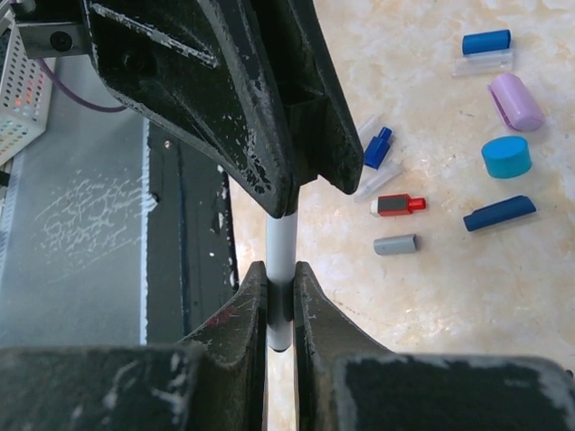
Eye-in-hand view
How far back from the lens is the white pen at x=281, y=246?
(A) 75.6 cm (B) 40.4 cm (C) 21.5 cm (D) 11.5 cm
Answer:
(D) 11.5 cm
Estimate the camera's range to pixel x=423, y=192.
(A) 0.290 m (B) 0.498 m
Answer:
(A) 0.290 m
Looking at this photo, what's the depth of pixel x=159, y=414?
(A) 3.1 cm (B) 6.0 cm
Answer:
(A) 3.1 cm
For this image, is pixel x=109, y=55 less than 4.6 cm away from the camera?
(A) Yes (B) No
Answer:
(B) No
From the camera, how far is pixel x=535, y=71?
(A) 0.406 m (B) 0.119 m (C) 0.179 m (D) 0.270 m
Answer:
(D) 0.270 m
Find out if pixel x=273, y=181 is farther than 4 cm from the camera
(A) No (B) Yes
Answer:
(B) Yes
